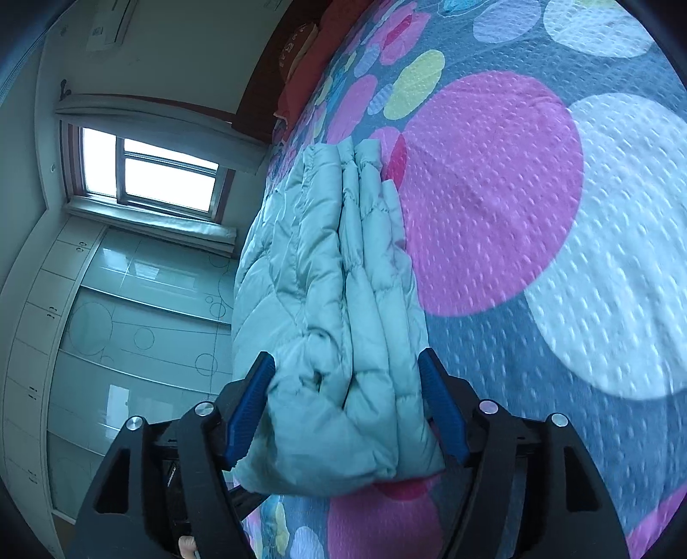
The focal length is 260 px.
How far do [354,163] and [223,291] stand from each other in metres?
2.404

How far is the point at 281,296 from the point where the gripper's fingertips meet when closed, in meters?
0.060

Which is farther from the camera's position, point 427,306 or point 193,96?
point 193,96

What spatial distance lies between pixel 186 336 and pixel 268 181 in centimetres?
150.5

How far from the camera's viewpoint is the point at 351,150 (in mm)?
192

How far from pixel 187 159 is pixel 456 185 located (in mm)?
2389

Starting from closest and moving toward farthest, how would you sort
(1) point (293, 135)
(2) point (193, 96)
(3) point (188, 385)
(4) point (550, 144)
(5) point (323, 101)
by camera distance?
(4) point (550, 144)
(5) point (323, 101)
(1) point (293, 135)
(2) point (193, 96)
(3) point (188, 385)

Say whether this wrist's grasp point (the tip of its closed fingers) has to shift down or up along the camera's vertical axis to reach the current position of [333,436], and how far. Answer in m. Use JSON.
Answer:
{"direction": "down", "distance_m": 0.022}

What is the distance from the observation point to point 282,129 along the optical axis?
132.9 cm

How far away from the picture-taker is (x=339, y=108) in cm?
40.1

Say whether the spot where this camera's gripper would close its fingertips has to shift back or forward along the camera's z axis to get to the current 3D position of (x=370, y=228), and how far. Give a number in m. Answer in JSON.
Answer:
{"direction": "forward", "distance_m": 0.021}

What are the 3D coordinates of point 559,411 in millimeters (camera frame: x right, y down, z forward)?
(77, 44, 65)

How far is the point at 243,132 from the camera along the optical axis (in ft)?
4.923

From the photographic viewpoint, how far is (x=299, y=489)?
0.292 feet

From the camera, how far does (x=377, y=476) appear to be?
8.9 cm

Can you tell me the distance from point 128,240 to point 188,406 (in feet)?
5.672

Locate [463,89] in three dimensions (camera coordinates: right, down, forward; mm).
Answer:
(83, -143, 136)

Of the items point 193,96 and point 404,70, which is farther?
point 193,96

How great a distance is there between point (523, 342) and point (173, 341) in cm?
233.6

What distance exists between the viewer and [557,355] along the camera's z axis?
0.072 metres

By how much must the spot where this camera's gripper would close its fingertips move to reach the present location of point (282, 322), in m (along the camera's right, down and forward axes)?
(-0.038, -0.018, 0.016)

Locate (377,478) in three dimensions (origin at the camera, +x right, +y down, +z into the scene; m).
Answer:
(0.012, 0.079, 0.089)

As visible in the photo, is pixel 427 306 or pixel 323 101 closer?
pixel 427 306

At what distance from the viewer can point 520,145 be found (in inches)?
3.83

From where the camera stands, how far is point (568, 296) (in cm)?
7.3

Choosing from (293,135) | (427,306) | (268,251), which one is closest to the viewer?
(427,306)

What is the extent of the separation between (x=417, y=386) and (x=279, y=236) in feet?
0.444
